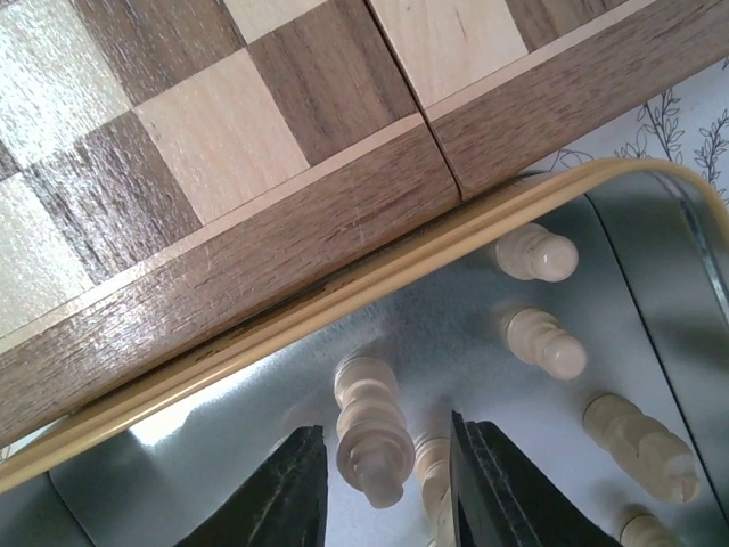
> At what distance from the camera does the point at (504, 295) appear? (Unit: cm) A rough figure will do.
Roughly 15 centimeters.
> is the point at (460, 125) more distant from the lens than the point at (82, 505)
nope
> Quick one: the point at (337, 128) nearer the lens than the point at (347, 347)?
yep
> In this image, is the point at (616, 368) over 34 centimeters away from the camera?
nope
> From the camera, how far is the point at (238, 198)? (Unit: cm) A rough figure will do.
About 12 centimeters.
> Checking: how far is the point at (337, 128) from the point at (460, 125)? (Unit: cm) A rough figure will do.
Straight line: 3 centimeters.
